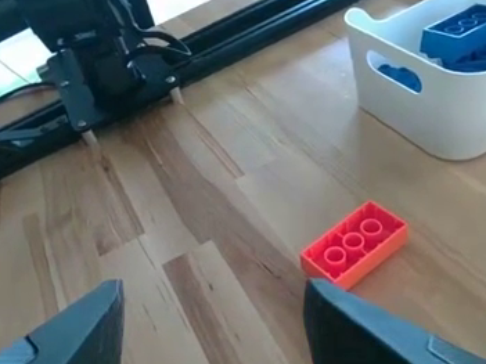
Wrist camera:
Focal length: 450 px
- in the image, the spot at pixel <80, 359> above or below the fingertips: below
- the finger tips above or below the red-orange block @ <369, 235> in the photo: below
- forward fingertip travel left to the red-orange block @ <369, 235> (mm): 174
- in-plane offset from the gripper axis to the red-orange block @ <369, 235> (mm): 114 right, then 56 down
